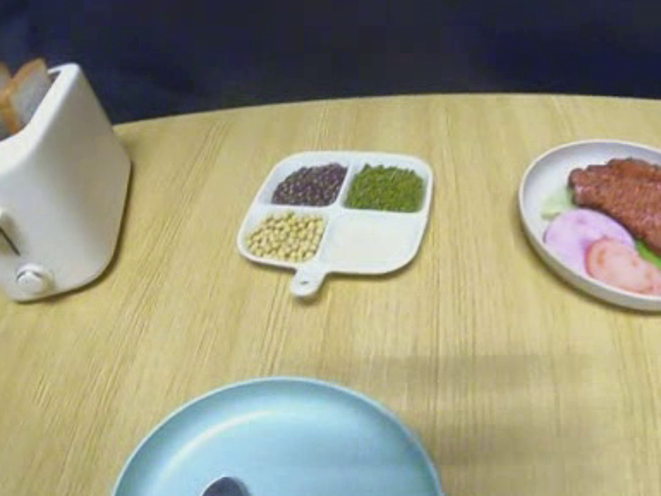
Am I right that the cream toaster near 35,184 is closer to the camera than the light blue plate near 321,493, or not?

no

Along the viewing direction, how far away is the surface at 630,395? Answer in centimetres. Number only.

33.9

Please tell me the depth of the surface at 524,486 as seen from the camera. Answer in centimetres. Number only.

30.6

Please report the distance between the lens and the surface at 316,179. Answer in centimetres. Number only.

57.3

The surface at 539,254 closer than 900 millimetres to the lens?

yes

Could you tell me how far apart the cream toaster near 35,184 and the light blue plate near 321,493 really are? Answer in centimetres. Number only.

34.7

